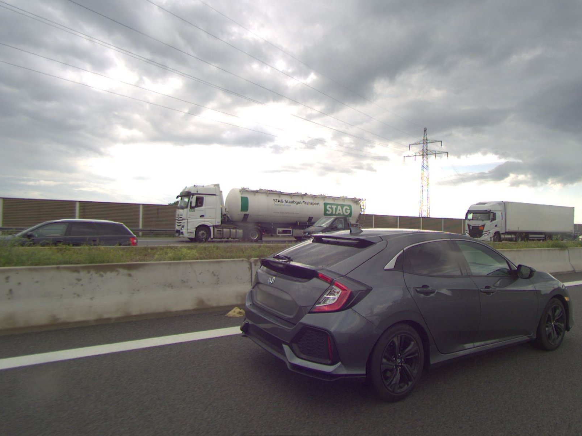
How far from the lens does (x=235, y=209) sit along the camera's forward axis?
1050 inches

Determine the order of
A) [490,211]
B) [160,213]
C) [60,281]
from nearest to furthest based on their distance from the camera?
[60,281] → [160,213] → [490,211]

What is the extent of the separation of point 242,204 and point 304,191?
17.7ft

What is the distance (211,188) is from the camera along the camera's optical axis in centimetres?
2464

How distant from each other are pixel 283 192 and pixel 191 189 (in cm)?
698

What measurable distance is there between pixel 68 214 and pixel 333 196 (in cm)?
2192

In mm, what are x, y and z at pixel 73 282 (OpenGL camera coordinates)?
(-3058, -878, -5005)

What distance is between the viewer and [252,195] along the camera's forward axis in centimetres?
2626

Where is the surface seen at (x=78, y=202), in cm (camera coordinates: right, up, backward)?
(-1775, 121, -2969)

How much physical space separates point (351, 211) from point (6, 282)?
1099 inches

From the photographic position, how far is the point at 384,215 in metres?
50.6

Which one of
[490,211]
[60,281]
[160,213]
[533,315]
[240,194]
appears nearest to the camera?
[60,281]

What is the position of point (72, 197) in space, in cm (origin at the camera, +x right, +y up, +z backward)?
(-1803, 164, -2934)

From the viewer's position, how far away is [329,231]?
20.6 m

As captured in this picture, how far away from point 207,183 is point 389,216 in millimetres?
32888

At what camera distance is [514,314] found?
603cm

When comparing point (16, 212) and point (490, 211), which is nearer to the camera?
point (16, 212)

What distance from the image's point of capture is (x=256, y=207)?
26.5 meters

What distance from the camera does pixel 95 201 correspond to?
30.4m

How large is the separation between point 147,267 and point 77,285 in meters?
3.62

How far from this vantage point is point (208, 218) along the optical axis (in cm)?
2452

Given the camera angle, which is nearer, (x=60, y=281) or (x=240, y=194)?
(x=60, y=281)

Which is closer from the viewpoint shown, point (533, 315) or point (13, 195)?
point (533, 315)
